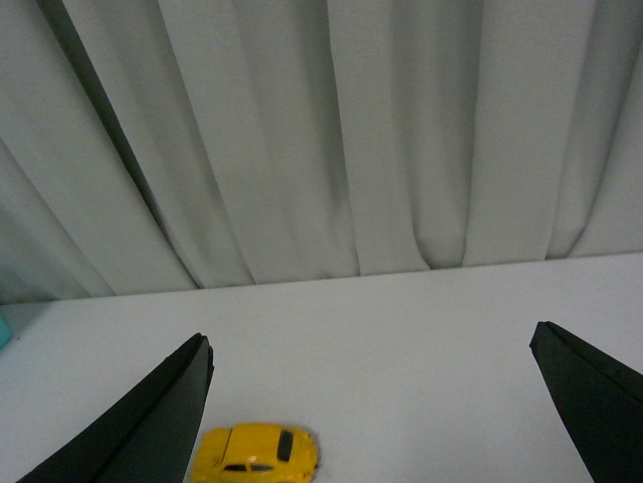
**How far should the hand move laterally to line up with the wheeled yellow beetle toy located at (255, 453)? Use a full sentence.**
Centering the tool tip on the wheeled yellow beetle toy located at (255, 453) calls for a sideways translation of 60 mm to the left.

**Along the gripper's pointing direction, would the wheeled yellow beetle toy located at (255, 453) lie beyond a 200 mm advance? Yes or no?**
no

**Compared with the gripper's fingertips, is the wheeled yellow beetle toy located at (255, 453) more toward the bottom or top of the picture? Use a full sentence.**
The wheeled yellow beetle toy located at (255, 453) is nearer the bottom of the picture than the gripper's fingertips.

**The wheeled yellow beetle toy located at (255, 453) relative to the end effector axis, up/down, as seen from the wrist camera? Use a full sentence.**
Measured in the wrist cam image, the wheeled yellow beetle toy located at (255, 453)'s vertical distance from the end effector's aim line is 225 mm down.

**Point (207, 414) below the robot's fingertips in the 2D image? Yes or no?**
Yes.

